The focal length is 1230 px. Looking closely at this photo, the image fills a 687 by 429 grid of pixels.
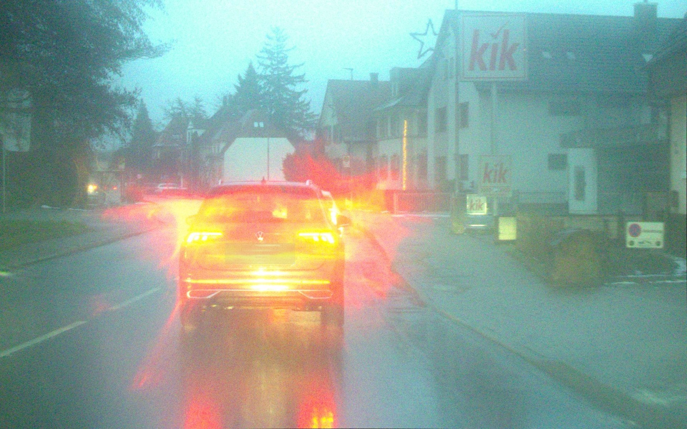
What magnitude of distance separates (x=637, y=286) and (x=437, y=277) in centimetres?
333

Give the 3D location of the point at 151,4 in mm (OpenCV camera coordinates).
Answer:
(-4334, -4686, 28035)

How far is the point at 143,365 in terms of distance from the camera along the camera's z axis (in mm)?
12237

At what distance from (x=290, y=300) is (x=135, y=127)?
2701 cm

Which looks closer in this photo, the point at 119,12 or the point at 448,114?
the point at 119,12

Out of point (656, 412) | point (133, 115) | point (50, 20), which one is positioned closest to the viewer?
point (656, 412)

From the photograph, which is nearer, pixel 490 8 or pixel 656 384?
pixel 656 384

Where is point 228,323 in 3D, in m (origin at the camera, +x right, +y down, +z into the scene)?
(-1.15, 1.14, 12.44)

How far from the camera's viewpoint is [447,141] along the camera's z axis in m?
71.8

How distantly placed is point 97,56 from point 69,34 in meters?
2.52

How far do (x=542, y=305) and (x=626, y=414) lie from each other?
23.9ft

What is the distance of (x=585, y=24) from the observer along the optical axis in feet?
226

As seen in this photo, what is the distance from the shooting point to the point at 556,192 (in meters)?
64.3

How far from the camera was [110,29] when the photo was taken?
86.9ft

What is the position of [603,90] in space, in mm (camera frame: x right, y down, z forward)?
(13634, -6209, 63852)

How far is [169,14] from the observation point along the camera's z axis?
28422 millimetres

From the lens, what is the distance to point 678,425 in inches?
301

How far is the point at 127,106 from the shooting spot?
35.8m

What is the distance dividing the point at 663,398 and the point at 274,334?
5.07m

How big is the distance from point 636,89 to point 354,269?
180 ft

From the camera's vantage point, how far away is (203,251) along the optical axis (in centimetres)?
1257

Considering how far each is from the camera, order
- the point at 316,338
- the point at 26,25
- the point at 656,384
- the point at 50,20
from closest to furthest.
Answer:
the point at 656,384, the point at 316,338, the point at 26,25, the point at 50,20

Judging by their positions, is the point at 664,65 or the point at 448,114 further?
the point at 448,114
